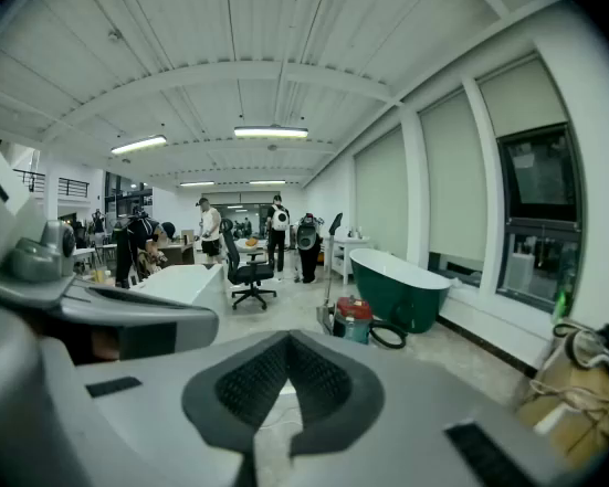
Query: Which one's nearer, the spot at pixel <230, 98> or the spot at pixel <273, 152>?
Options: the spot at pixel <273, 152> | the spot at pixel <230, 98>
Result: the spot at pixel <230, 98>
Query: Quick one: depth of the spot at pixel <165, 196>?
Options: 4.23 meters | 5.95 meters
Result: 4.23 meters
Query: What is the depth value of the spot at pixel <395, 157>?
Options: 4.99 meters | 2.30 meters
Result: 2.30 meters
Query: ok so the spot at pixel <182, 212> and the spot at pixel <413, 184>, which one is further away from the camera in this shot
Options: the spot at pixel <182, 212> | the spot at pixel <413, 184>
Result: the spot at pixel <182, 212>
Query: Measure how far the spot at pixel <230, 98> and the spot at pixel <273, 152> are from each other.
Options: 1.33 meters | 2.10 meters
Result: 2.10 meters
